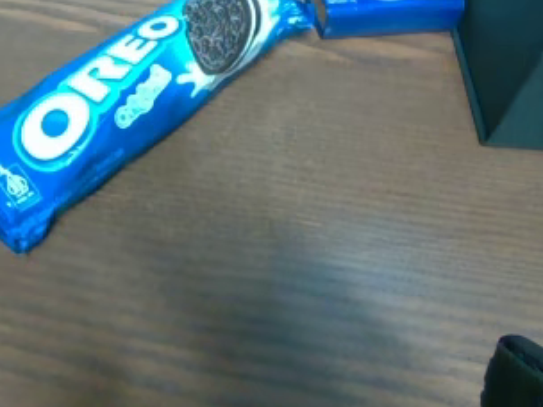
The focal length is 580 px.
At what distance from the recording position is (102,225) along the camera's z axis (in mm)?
233

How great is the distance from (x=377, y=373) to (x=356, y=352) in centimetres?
1.0

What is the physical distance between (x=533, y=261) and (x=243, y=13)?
162mm

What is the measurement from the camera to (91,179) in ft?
0.743

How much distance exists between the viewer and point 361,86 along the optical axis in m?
0.294

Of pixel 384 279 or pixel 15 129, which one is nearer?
pixel 15 129

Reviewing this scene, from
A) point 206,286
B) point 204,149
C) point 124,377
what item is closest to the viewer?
point 124,377

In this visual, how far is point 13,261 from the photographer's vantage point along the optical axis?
219 mm

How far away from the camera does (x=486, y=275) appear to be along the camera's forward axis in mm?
243

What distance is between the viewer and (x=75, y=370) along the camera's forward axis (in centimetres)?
20.1

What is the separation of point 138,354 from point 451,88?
20.1 cm

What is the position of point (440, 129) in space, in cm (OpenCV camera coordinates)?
(8.0, -3.6, 28.4)

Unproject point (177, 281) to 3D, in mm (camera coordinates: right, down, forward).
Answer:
(-37, 30, 224)

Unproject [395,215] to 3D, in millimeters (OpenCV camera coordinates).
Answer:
(52, 4, 254)

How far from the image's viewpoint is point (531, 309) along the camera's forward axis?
23.7cm

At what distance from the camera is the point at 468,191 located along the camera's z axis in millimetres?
265

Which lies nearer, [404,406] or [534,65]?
[404,406]

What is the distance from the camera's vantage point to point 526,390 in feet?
0.291

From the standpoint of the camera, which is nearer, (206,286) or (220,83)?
(206,286)

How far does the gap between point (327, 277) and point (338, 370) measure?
0.036m

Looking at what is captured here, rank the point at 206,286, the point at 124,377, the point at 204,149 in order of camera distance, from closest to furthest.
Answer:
the point at 124,377 → the point at 206,286 → the point at 204,149

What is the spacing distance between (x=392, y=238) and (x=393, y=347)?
4.6 cm

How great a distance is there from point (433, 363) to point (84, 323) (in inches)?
5.01
